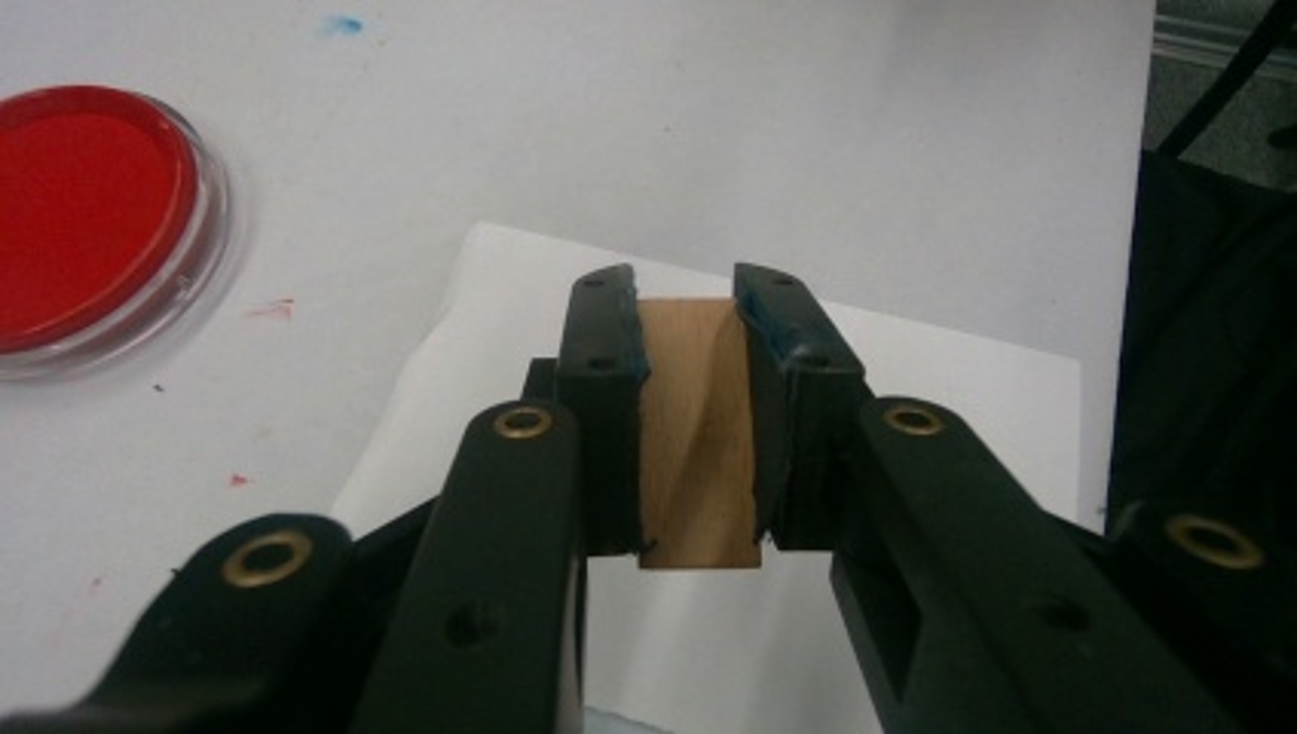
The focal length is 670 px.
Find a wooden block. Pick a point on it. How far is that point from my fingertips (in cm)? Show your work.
Where the fingertips would meet: pixel (678, 338), depth ≈ 10.8 cm
Wooden block: pixel (695, 405), depth ≈ 9.6 cm
Ahead = object depth - fingertip depth = 9.6 - 10.8 = -1.2 cm
Right of the fingertips ≈ 0.2 cm
Down from the fingertips ≈ 1.0 cm
Total distance = sqrt(ahead^2 + right^2 + down^2) = sqrt((-1.2)^2 + 0.2^2 + 1.0^2) = 1.6 cm
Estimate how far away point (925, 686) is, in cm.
6.1
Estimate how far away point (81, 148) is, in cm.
17.0
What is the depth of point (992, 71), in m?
0.184
